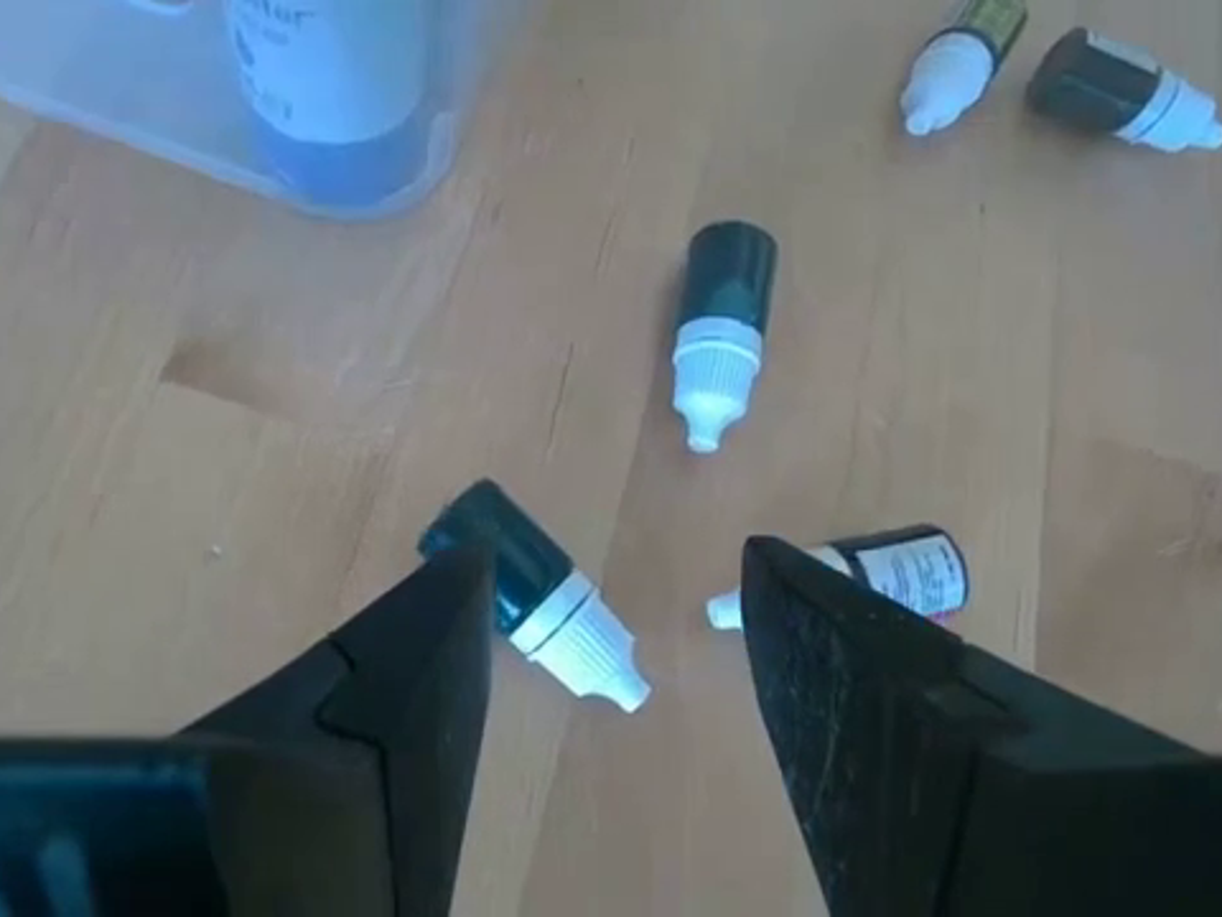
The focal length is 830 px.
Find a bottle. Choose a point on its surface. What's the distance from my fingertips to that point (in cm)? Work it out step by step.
Where the fingertips would meet: at (613, 601), depth ≈ 10.9 cm
Bottle: at (563, 627), depth ≈ 14.1 cm
Forward = object depth - fingertip depth = 14.1 - 10.9 = 3.2 cm
Right of the fingertips ≈ -0.5 cm
Down from the fingertips ≈ 1.0 cm
Straight-line distance = sqrt(forward^2 + right^2 + down^2) = sqrt(3.2^2 + (-0.5)^2 + 1.0^2) = 3.4 cm
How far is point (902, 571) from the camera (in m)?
0.15
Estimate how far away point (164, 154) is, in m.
0.17
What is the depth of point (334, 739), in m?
0.06
